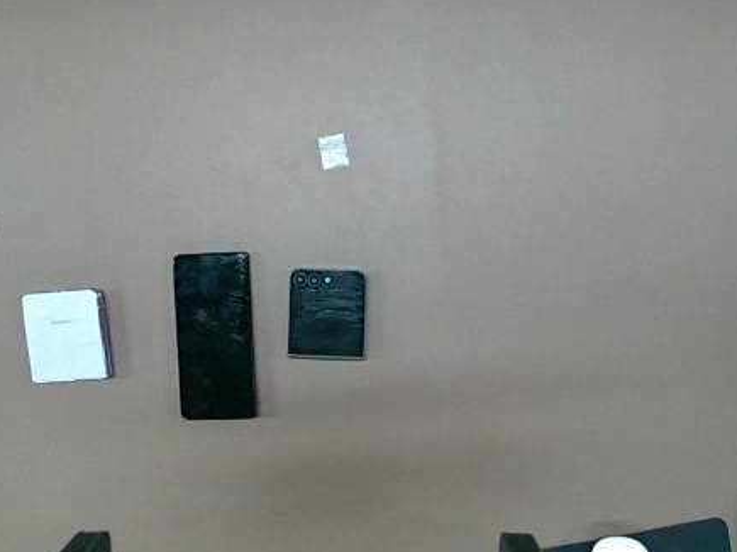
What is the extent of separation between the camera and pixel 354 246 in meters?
0.614

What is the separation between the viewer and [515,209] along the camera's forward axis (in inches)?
24.07

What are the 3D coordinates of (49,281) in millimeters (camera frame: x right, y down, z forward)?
(-305, 6, 617)

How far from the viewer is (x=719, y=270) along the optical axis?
613mm

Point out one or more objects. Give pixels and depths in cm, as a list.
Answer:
- small white scrap [334, 151]: 60.9 cm

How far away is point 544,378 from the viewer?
2.031ft

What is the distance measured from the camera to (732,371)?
61.8cm

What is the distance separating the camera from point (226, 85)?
606mm

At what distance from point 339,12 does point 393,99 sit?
0.092 m

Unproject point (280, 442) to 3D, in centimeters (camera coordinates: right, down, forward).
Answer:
(-8.5, 16.0, 62.3)

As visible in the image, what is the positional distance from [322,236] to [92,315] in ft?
0.744

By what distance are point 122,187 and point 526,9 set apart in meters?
0.404

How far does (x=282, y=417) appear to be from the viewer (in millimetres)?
622

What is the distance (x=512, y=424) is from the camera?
2.038 feet

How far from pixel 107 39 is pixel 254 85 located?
0.470 feet
